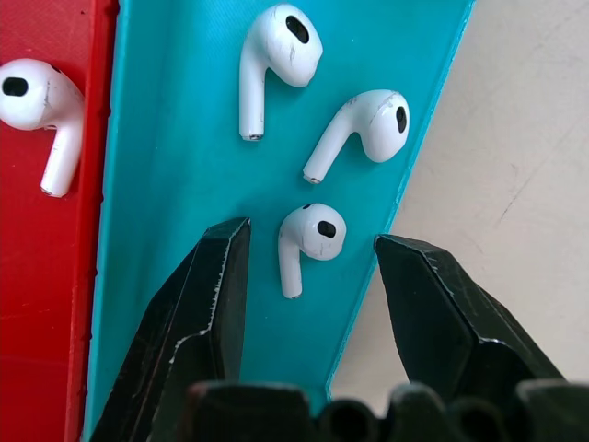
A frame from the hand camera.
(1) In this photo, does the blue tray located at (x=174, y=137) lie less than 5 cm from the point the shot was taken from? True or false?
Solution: False.
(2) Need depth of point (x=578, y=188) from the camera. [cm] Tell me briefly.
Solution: Point (x=578, y=188) appears at a camera distance of 11.5 cm.
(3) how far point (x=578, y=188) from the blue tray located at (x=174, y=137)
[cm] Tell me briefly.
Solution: Point (x=578, y=188) and the blue tray located at (x=174, y=137) sit about 12.4 cm from each other.
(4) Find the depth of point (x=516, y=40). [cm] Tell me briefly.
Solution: Point (x=516, y=40) sits 9.6 cm from the camera.
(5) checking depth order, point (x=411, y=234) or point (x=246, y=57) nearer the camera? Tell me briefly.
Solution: For point (x=411, y=234) versus point (x=246, y=57), closer to the camera is point (x=246, y=57).
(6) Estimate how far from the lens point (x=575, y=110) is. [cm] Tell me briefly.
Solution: From where the picture was taken, point (x=575, y=110) is about 10.5 cm away.
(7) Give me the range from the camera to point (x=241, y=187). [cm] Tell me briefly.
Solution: Point (x=241, y=187) is at a depth of 9.9 cm.
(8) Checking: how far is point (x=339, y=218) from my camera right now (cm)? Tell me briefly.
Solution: The z-distance from the camera to point (x=339, y=218) is 9.7 cm.
